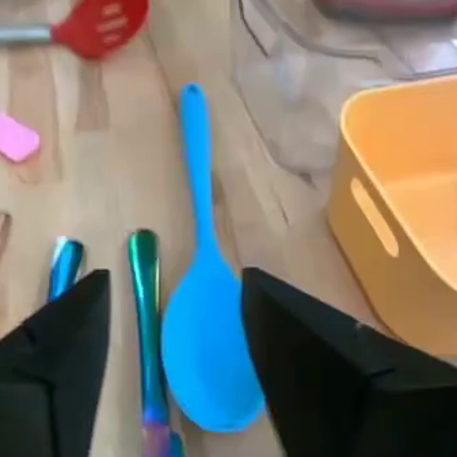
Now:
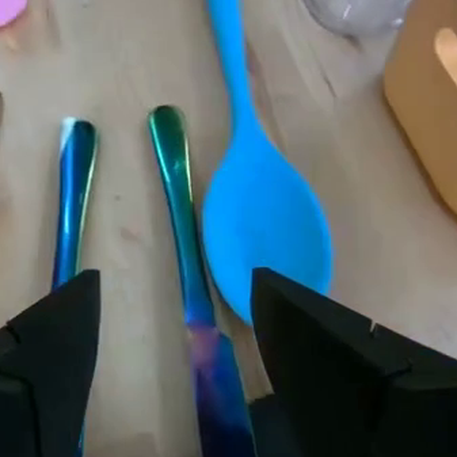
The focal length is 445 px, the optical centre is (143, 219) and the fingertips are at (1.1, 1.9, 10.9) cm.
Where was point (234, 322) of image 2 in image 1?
[186, 424]
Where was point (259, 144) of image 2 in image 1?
[216, 265]
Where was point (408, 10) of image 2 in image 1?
[332, 160]
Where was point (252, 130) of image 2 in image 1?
[211, 253]
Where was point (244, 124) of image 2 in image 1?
[205, 247]
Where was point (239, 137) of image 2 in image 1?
[199, 259]
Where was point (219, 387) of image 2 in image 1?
out of view
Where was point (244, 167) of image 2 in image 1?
[202, 284]
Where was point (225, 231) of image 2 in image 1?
[182, 340]
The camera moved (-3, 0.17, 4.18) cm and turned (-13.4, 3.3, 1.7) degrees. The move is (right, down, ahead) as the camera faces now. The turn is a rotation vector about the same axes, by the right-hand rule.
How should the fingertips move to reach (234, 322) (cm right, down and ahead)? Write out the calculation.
In image 1: (186, 424)
Lens distortion: small
Without the rotation = (186, 424) rotated by (13.4, -3.3, -1.7) degrees = (162, 307)
Disparity in x = 162 − 234 = -72 px
Pixels from centre = 162 − 143 = 19 px
Depth = (focal length × move right − pixels from centre × move ahead) ÷ disparity = (445 × (-3) − 19 × 4.18) ÷ (-72) = (-1335 − 79.42) ÷ (-72) = -1414.42 ÷ (-72) = 19.6 cm
Right of the camera = (x − centre x) × depth ÷ focal length = (234 − 143) × 19.6 ÷ 445 = 4.0 cm
Down from the camera = (y − centre y) × depth ÷ focal length = (322 − 219) × 19.6 ÷ 445 = 4.5 cm
From the fingertips = (right, down, depth) − fingertips = (4.0, 4.5, 19.6) − (1.1, 1.9, 10.9) = (2.9, 2.6, 8.7) cm
Would the fingertips close on that exact spot? no
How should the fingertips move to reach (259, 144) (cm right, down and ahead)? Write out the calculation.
In image 1: (216, 265)
Lens distortion: small
Without the rotation = (216, 265) rotated by (13.4, -3.3, -1.7) degrees = (190, 159)
Disparity in x = 190 − 259 = -69 px
Pixels from centre = 190 − 143 = 47 px
Depth = (focal length × move right − pixels from centre × move ahead) ÷ disparity = (445 × (-3) − 47 × 4.18) ÷ (-69) = (-1335 − 196.46) ÷ (-69) = -1531.46 ÷ (-69) = 22.2 cm
Right of the camera = (x − centre x) × depth ÷ focal length = (259 − 143) × 22.2 ÷ 445 = 5.8 cm
Down from the camera = (y − centre y) × depth ÷ focal length = (144 − 219) × 22.2 ÷ 445 = -3.7 cm
From the fingertips = (right, down, depth) − fingertips = (5.8, -3.7, 22.2) − (1.1, 1.9, 10.9) = (4.7, -5.6, 11.3) cm
Would the fingertips close on that exact spot? no
